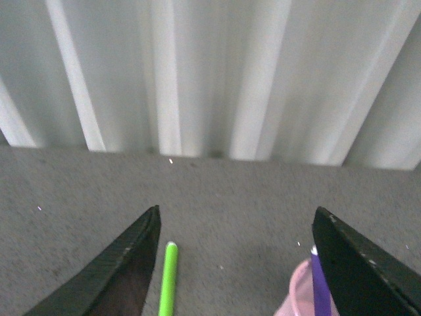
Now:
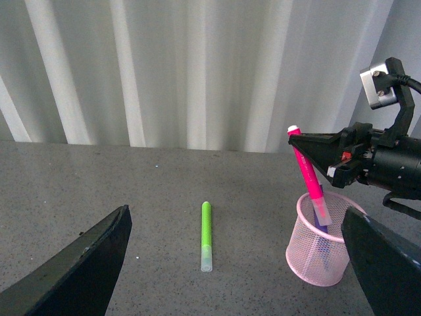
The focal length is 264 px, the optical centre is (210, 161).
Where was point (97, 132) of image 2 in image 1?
[45, 132]
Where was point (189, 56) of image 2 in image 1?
[154, 39]
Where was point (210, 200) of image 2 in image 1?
[179, 237]
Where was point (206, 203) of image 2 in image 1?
[172, 244]
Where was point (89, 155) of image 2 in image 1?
[32, 164]
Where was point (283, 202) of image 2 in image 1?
[273, 239]
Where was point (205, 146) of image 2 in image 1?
[180, 151]
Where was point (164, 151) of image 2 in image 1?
[128, 158]
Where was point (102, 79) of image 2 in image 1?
[43, 65]
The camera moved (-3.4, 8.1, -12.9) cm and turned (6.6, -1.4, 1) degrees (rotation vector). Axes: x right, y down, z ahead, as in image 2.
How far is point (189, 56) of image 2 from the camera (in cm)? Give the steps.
Same point in image 1: (154, 39)
Lens distortion: small
Without the rotation = (154, 39) rotated by (-6.6, 1.4, -1) degrees = (161, 76)
Shift in x = 161 - 189 = -28 px
Pixels from centre = 161 - 210 = -49 px
Depth = (focal length * move right - pixels from centre * move ahead) / shift = (264 * (-3.4) - (-49) * (-12.9)) / (-28) = (-897.6 - 632.1) / (-28) = -1529.7 / (-28) = 54.6 cm
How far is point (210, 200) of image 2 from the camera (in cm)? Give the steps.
Same point in image 1: (179, 237)
Lens distortion: small
Without the rotation = (179, 237) rotated by (-6.6, 1.4, -1) degrees = (186, 271)
Shift in y = 271 - 200 = 71 px
Pixels from centre = 271 - 161 = 110 px
Depth = (focal length * move down - pixels from centre * move ahead) / shift = (264 * 8.1 - 110 * (-12.9)) / 71 = (2138.4 - (-1419)) / 71 = 3557.4 / 71 = 50.1 cm
